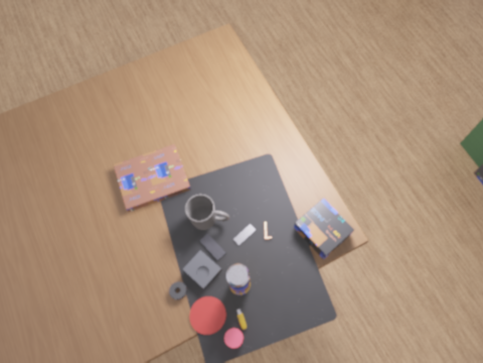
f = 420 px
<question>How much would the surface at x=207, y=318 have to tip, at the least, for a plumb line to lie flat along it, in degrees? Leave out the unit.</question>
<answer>90</answer>
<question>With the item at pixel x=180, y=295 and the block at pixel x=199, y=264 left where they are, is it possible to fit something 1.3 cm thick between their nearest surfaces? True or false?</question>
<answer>True</answer>
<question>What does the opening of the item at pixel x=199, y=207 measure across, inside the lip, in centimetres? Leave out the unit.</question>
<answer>7.0</answer>
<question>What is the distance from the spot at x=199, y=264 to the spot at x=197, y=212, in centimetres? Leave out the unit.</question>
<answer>15.1</answer>
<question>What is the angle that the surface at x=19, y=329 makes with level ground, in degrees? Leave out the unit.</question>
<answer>0</answer>
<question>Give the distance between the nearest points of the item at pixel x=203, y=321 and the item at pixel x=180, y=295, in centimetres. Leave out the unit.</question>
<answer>3.0</answer>
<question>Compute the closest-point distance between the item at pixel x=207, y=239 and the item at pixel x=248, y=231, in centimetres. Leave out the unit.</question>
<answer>3.9</answer>
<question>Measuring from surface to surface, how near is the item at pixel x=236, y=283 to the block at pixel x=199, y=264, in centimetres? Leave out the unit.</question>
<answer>3.4</answer>
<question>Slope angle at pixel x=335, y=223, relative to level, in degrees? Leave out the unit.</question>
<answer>0</answer>
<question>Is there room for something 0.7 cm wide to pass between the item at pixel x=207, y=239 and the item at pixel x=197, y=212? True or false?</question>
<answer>True</answer>
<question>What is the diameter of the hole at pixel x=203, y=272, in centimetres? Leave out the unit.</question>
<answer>3.3</answer>
